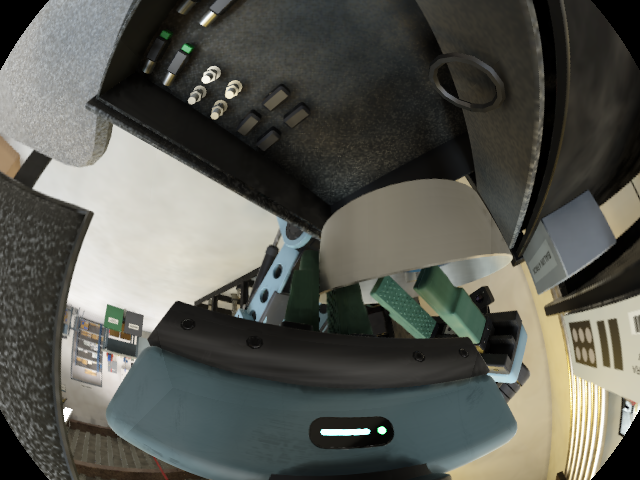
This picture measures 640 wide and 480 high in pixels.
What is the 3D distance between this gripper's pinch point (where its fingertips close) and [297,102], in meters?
0.204

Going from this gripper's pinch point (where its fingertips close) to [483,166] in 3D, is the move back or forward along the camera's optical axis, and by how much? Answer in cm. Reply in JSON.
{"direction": "forward", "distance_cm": 2.3}

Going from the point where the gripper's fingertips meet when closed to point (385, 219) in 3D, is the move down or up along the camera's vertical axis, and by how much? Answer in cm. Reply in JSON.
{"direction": "up", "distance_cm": 2.7}

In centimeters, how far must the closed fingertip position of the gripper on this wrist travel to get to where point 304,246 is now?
28.2

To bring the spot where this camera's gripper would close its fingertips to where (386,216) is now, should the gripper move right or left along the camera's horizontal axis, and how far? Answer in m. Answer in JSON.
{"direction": "right", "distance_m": 0.029}

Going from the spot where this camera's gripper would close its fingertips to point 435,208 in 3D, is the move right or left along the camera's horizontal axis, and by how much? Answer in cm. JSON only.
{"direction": "right", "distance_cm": 5.1}

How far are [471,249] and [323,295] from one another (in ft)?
0.360

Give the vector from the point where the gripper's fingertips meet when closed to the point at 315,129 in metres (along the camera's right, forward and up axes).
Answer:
(-0.008, 0.116, 0.166)

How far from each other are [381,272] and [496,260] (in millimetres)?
109

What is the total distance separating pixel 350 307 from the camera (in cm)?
9.6

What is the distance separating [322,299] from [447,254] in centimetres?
10.2

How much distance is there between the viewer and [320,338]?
0.060m

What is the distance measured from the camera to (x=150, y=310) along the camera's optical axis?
2.644m

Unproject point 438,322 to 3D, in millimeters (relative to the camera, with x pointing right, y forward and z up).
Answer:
(116, 181, -80)

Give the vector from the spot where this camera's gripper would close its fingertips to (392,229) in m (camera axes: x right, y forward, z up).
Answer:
(0.030, -0.059, 0.022)

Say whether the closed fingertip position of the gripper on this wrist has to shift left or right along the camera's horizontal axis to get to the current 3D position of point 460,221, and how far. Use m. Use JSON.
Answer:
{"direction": "right", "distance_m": 0.062}

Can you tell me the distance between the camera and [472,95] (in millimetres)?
109

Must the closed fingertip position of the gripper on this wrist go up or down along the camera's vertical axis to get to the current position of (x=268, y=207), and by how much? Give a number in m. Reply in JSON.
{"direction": "up", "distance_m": 0.058}

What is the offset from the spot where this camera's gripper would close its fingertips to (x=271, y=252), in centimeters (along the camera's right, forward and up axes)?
(-12.3, 38.5, -1.4)

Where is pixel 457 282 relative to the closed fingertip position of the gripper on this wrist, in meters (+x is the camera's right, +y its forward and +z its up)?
(0.124, 0.018, -0.022)
